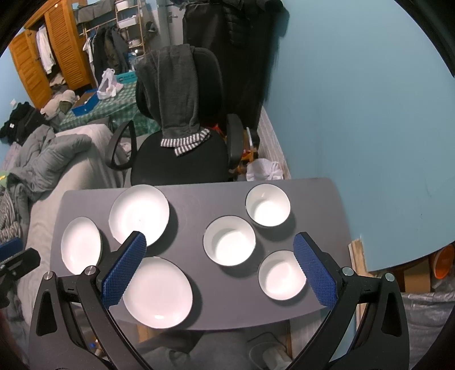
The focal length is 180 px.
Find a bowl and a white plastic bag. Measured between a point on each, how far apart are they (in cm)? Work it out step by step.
Bowl: pixel (229, 238), depth ≈ 39.6 cm
White plastic bag: pixel (261, 170), depth ≈ 88.9 cm
Gap across the image ≈ 27.6 cm
Depth gap = 88.9 - 39.6 = 49.3 cm
Total distance = sqrt(gap across the image^2 + depth gap^2) = sqrt(27.6^2 + 49.3^2) = 56.5 cm
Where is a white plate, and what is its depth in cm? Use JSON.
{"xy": [141, 208], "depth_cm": 42.4}
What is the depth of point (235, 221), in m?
0.380
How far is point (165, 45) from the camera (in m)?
1.710
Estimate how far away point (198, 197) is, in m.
0.453
